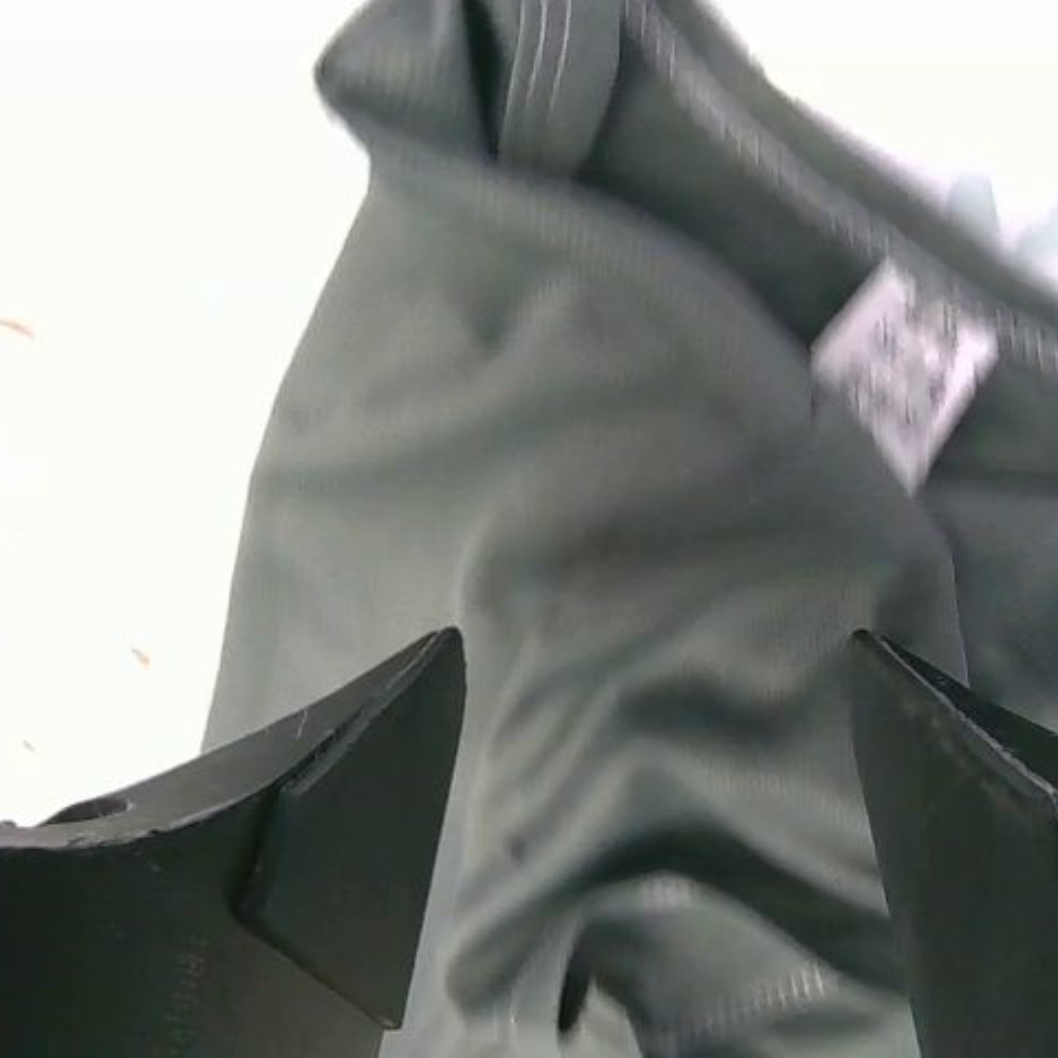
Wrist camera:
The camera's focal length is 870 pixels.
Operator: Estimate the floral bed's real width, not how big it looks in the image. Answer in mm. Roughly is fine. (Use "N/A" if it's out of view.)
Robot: N/A
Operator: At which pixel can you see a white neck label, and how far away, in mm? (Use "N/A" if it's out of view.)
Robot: column 904, row 364, 131 mm
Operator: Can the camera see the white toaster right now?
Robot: no
